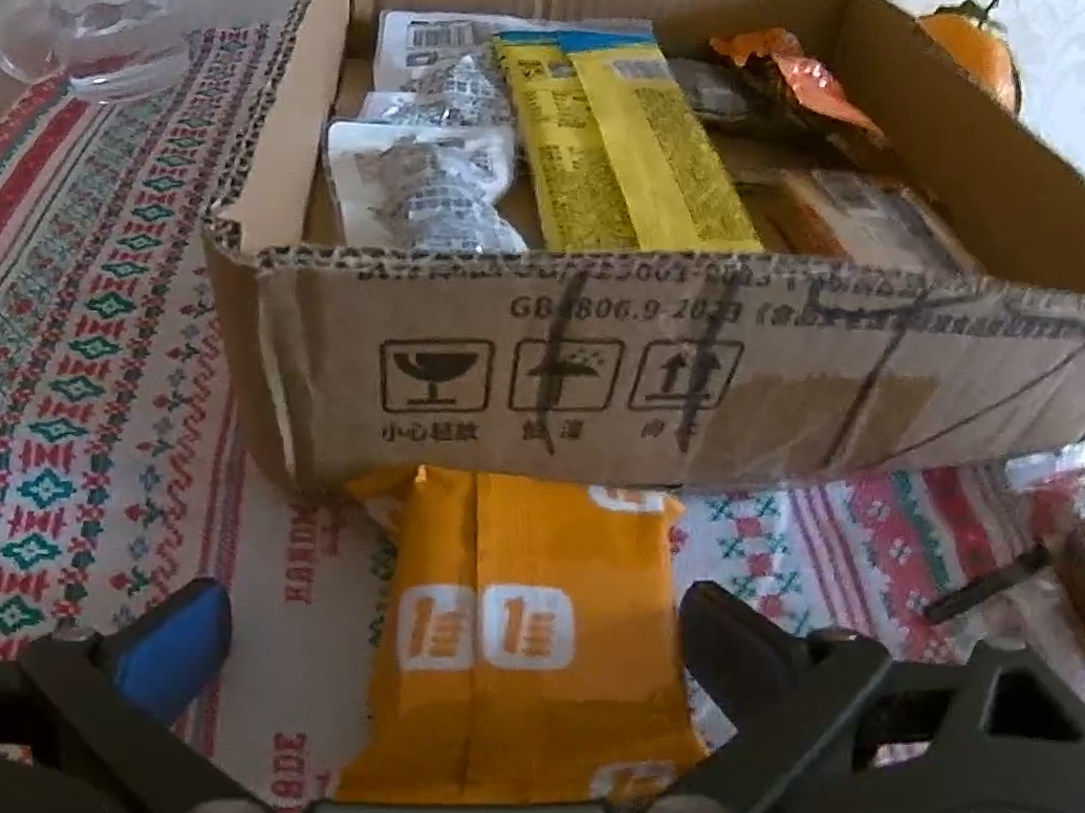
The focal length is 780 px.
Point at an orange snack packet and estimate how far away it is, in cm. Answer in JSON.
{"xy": [527, 668], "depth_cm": 12.6}
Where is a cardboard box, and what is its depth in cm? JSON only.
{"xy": [621, 370], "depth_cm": 14.5}
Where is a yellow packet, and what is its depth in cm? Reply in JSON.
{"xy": [673, 181], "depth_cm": 22.6}
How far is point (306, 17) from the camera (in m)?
0.200
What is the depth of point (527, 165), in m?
0.243
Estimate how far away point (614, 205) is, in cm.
22.1
